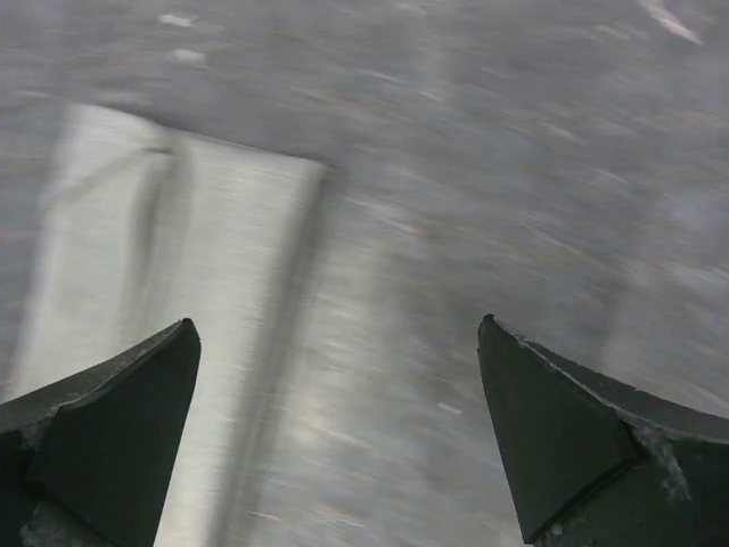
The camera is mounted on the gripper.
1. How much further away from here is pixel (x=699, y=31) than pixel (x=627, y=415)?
Around 11.9 centimeters deeper.
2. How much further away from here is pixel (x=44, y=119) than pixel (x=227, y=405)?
Around 5.2 centimeters deeper.
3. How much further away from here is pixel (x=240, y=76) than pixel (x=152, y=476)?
Around 15.5 centimeters deeper.
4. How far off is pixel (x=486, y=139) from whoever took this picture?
Its depth is about 22.4 centimeters.
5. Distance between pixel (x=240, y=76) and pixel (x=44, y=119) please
Around 15.1 centimeters, point to point.
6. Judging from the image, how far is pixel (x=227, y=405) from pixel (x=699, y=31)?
Estimated: 27.2 centimeters.
